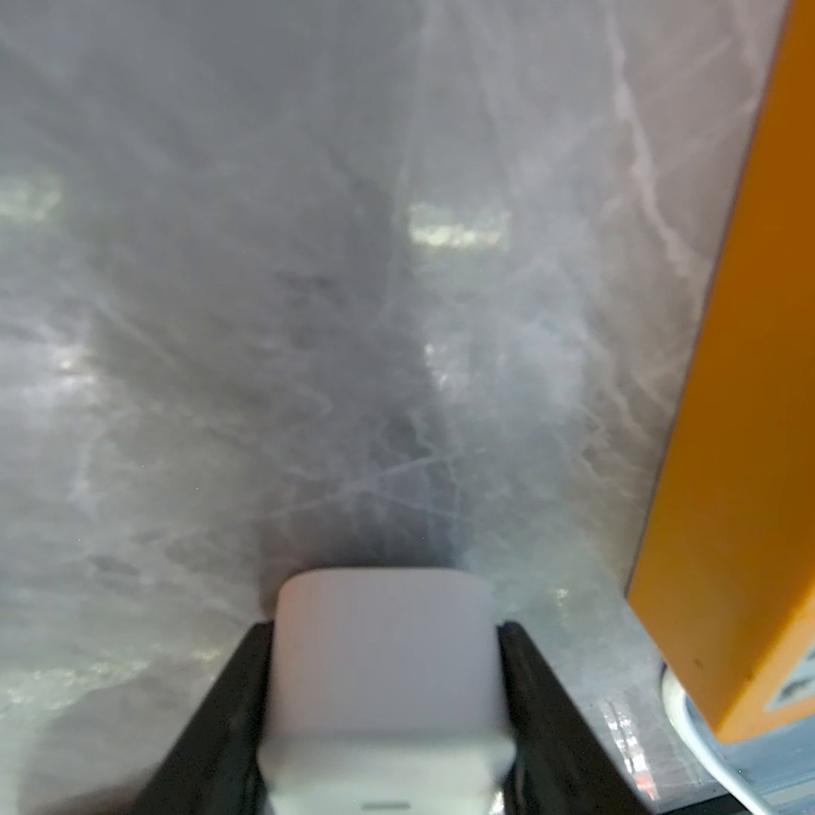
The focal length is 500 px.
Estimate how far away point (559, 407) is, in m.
0.084
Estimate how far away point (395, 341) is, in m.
0.069
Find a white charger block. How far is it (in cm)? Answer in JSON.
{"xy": [387, 738], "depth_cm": 7.2}
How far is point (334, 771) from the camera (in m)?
0.072
